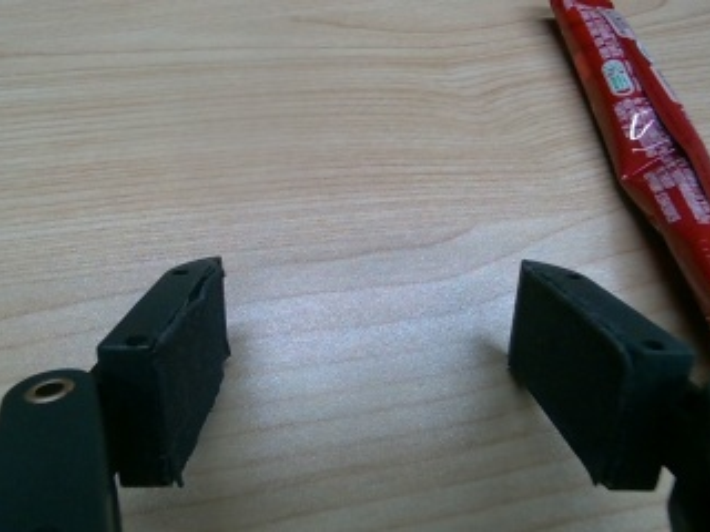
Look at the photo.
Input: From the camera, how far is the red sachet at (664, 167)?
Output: Roughly 12.4 centimetres.
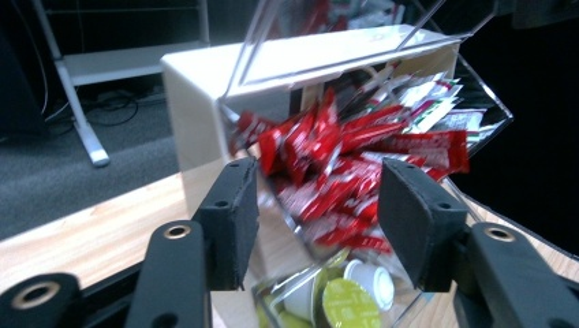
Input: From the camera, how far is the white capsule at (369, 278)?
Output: Roughly 26.5 centimetres.
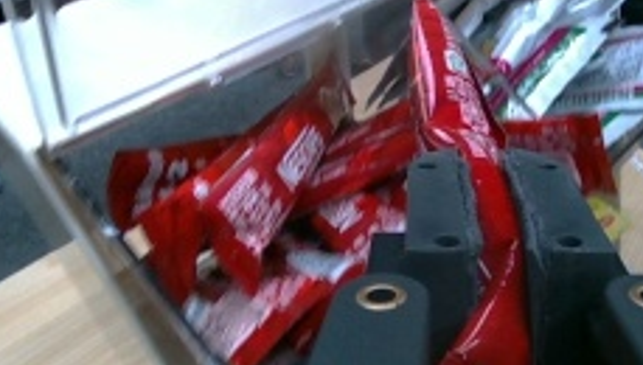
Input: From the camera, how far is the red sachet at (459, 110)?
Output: Roughly 12.0 centimetres.
